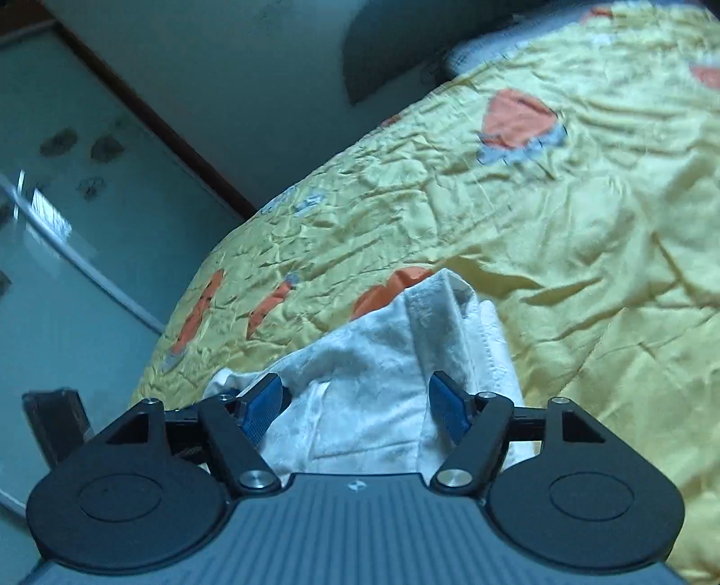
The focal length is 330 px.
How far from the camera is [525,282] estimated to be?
0.179m

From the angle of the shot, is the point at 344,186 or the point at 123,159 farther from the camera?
the point at 123,159

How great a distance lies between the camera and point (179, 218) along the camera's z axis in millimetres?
1249

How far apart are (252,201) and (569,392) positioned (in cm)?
164.7

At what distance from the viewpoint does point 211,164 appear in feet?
4.622

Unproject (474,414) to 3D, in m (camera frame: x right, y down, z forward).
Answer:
(0.033, 0.032, 0.089)

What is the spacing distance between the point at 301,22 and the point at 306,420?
4.500 feet

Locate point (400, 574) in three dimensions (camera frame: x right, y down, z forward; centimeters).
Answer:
(0.6, 3.9, 3.7)

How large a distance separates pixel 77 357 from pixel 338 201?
87.7cm

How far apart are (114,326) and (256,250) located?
0.670 metres

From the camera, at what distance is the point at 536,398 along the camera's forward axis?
0.455 feet

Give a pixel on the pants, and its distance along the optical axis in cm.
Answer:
[374,383], 17.5 cm

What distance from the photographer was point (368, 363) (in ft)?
0.602

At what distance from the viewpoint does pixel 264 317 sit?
1.232ft

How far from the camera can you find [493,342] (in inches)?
6.35

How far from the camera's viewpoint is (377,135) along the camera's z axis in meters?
0.567

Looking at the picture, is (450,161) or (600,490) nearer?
(600,490)
